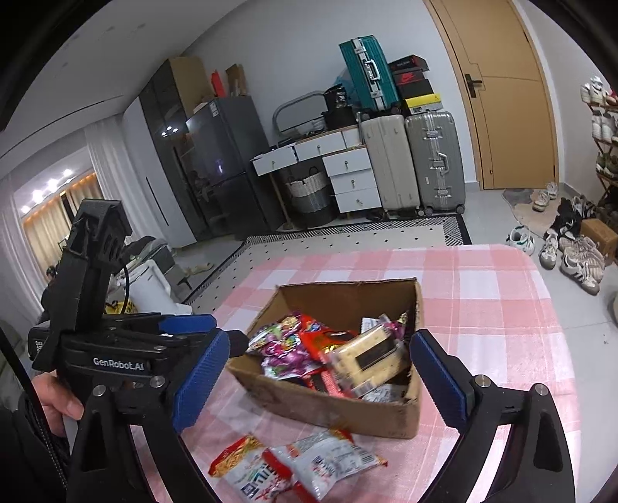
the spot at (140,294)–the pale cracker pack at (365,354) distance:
0.89 meters.
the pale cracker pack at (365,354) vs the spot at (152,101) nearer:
The pale cracker pack at (365,354).
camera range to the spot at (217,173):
2.28 meters.
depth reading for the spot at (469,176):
1.89 meters.
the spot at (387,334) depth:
0.26 meters.
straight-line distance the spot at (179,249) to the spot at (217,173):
1.83 meters.
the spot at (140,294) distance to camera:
0.73 meters.
